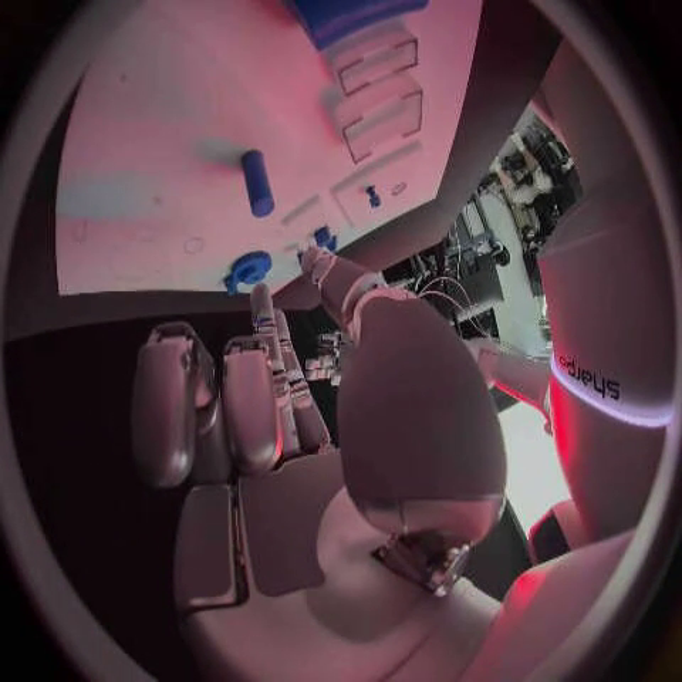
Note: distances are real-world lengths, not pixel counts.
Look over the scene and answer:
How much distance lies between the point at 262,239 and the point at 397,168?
17.9 cm

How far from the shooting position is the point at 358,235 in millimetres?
331

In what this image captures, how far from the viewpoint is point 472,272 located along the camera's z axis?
1.320 metres

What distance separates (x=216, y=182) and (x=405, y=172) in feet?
0.692

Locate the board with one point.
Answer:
(256, 183)

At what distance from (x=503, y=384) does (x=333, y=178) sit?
581 mm

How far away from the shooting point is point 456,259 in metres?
1.321

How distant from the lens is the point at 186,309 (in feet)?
0.943

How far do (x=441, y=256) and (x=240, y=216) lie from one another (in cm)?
88.7

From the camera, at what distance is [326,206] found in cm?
21.2

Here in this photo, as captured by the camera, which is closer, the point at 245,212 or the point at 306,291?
the point at 245,212

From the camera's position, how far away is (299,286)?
1.597ft

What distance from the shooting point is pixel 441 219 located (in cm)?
41.8

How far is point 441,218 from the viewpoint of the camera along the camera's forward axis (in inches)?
16.03

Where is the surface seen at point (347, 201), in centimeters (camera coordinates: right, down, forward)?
(1.3, -14.1, 21.6)

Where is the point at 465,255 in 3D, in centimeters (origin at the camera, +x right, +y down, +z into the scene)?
(107.5, -57.7, 132.9)

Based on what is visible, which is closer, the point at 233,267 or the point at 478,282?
the point at 233,267
